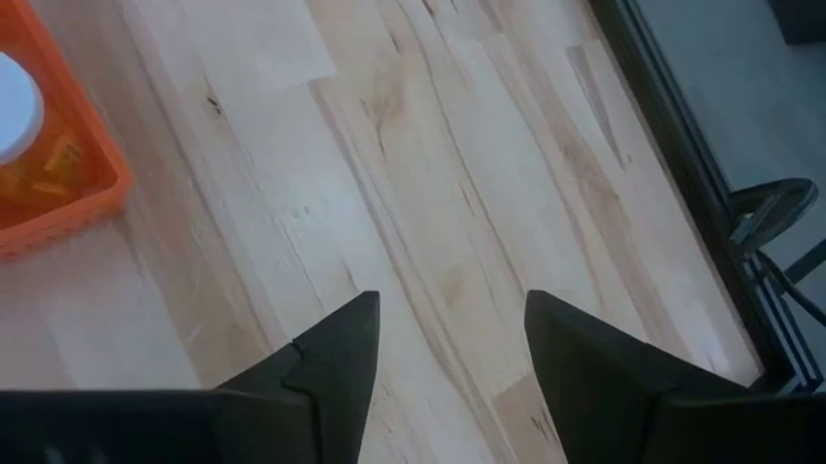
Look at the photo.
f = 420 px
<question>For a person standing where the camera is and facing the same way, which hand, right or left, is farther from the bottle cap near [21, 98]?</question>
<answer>Right.</answer>
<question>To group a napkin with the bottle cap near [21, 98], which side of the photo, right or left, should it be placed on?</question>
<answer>Left.</answer>
